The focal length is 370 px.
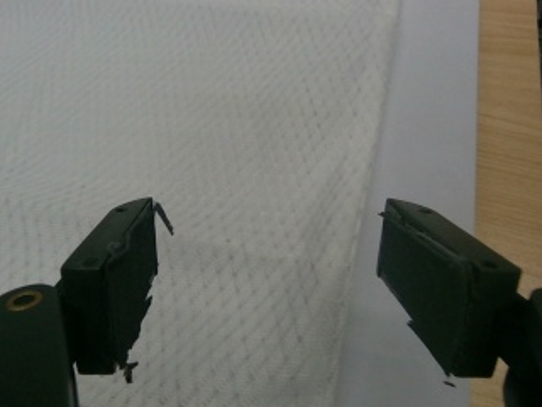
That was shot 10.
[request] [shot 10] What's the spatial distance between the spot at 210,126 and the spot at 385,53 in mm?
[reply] 111
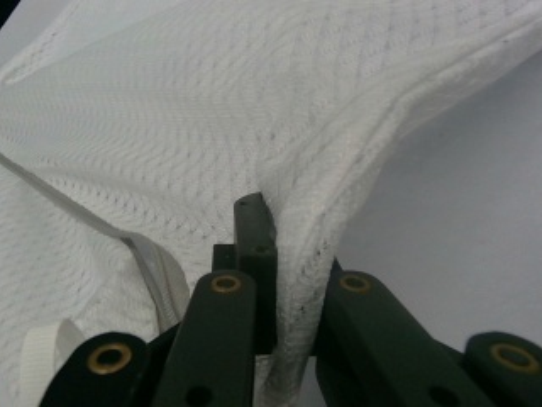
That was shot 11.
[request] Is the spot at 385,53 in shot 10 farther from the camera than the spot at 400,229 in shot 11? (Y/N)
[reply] Y
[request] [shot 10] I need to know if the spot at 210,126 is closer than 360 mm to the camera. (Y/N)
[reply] Y
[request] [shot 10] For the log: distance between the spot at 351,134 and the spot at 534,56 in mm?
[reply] 132
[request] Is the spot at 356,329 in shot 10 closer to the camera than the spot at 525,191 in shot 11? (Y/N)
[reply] N
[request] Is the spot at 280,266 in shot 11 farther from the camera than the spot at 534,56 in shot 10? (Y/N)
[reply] N
